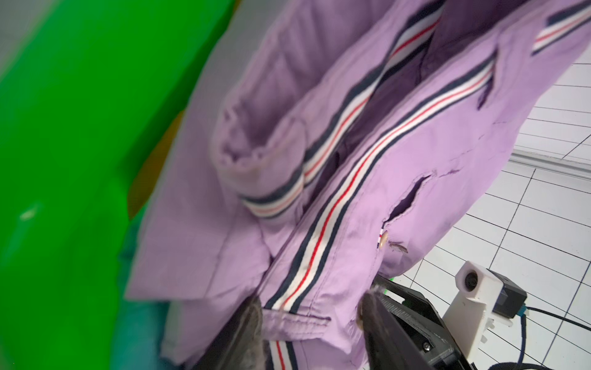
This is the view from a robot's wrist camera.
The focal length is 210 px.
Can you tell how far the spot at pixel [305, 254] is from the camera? 10.6cm
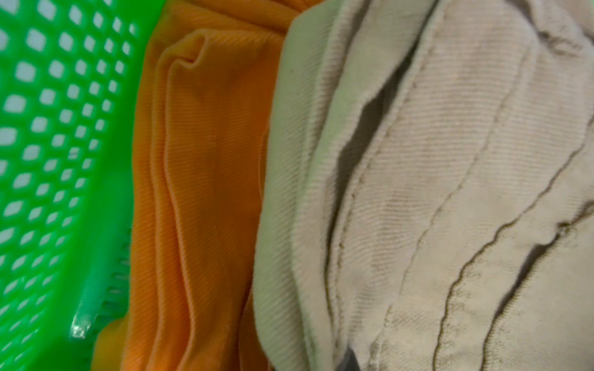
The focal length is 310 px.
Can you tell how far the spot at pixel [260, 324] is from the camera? 7.3cm
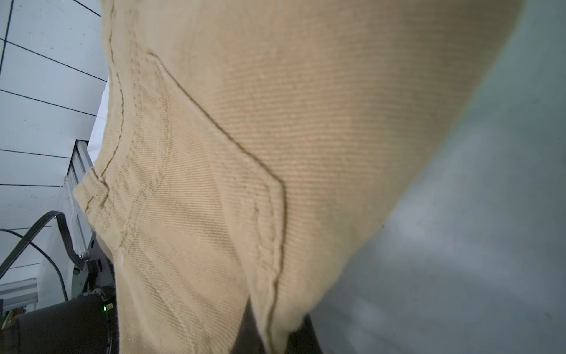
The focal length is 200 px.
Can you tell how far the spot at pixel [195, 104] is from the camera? 8.1cm
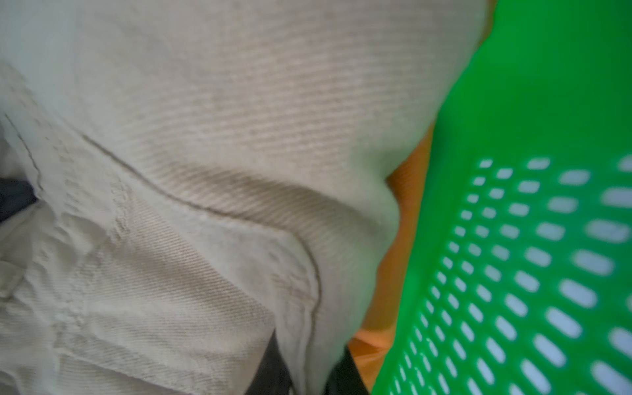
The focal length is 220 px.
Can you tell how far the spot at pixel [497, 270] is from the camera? 10.9cm
